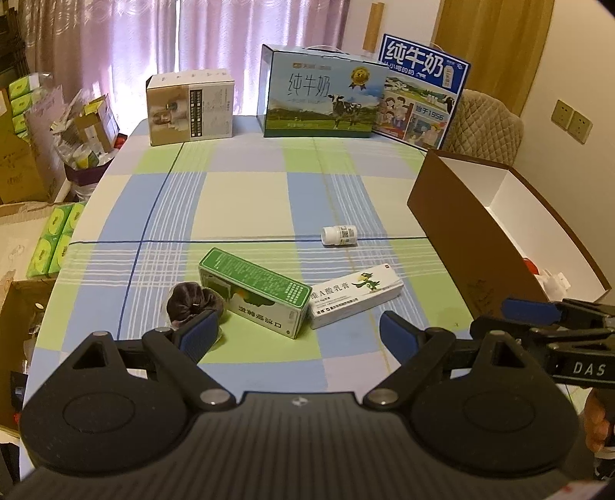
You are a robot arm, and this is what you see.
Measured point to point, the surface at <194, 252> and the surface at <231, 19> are 135.7 cm apart.
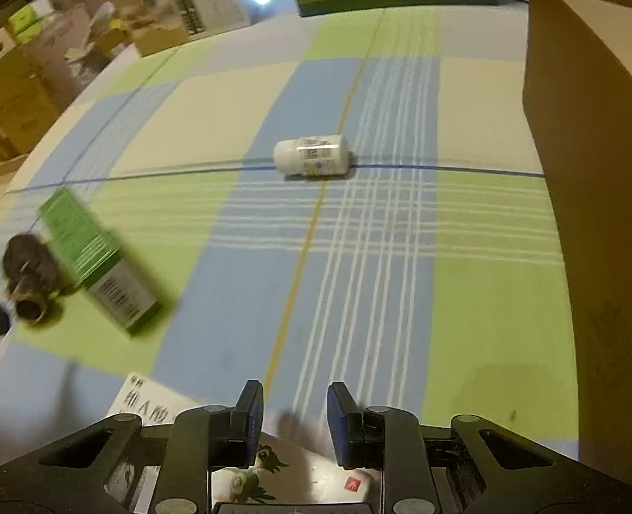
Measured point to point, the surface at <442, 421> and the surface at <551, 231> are 13.4 cm apart.
